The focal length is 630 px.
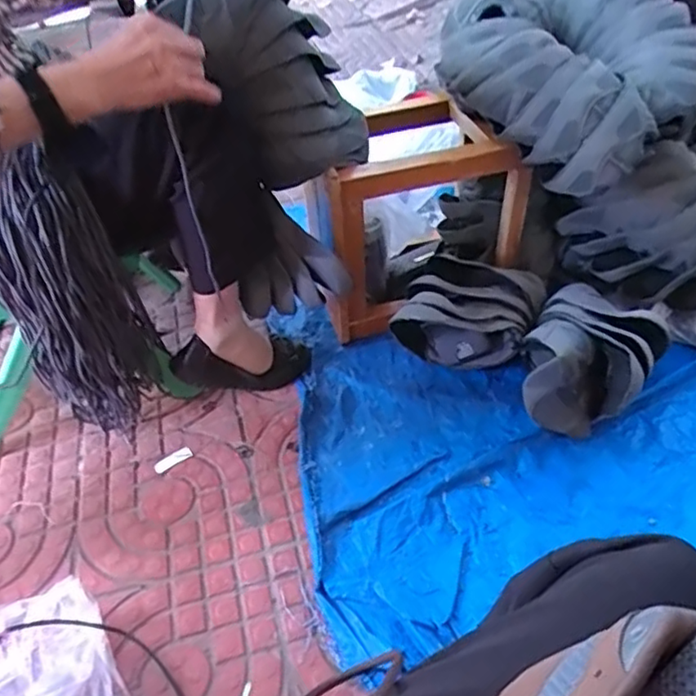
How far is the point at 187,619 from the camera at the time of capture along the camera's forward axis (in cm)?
75.6

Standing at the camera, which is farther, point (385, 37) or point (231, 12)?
point (385, 37)

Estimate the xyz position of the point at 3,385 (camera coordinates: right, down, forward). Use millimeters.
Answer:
(-467, 52, 854)

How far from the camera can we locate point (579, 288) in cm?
94.1

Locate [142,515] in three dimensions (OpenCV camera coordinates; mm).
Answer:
(-279, 227, 854)

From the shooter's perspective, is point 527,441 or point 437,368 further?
point 437,368

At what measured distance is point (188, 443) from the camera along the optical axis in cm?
93.5

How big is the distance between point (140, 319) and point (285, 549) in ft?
1.201

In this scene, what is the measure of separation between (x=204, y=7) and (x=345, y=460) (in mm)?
600

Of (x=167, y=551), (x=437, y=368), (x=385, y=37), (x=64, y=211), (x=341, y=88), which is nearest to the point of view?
(x=64, y=211)

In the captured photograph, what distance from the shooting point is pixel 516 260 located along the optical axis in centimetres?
105.4

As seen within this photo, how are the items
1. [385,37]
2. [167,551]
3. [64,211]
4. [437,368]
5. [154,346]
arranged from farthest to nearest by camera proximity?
1. [385,37]
2. [437,368]
3. [154,346]
4. [167,551]
5. [64,211]

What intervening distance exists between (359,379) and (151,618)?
1.488ft

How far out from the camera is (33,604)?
72.4 centimetres

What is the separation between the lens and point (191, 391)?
0.985 m

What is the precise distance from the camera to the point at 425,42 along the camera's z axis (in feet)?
6.578

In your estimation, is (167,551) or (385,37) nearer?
(167,551)

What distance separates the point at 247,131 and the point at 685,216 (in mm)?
638

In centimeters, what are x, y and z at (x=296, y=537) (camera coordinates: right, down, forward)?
(-6.6, 24.6, 81.7)

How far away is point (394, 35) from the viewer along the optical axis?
2.063m

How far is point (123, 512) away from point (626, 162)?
810 millimetres

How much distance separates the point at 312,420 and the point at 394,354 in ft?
0.601

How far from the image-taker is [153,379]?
0.940 meters
